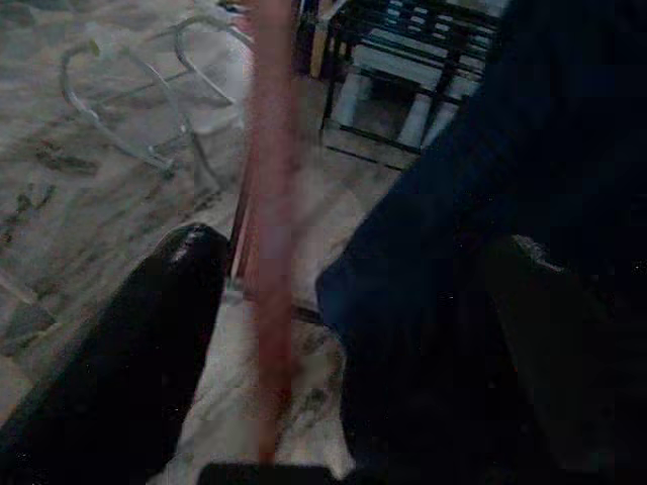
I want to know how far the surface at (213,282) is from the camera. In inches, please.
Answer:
roughly 3.6 inches
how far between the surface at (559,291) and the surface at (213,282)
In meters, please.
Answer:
roughly 0.071 meters
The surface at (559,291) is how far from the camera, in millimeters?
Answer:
roughly 78 millimeters
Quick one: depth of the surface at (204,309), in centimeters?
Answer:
roughly 8.6 centimeters
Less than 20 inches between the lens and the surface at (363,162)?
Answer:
nope
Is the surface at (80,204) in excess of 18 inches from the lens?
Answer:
yep
